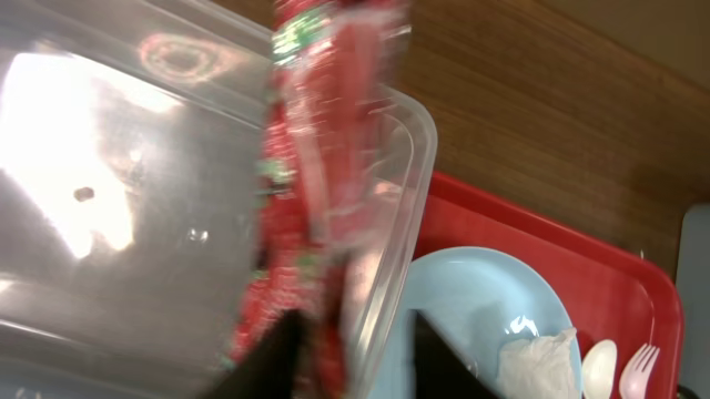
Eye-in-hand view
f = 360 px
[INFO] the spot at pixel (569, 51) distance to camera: 33.7 centimeters
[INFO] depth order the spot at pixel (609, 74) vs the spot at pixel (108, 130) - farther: the spot at pixel (609, 74)
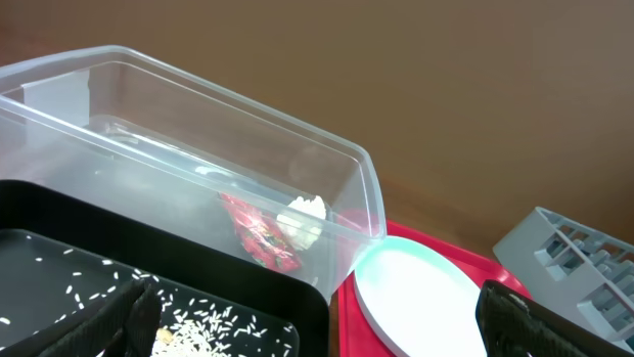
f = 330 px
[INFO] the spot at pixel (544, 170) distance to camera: 65.3 centimeters
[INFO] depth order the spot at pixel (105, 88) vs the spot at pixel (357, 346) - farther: the spot at pixel (105, 88)
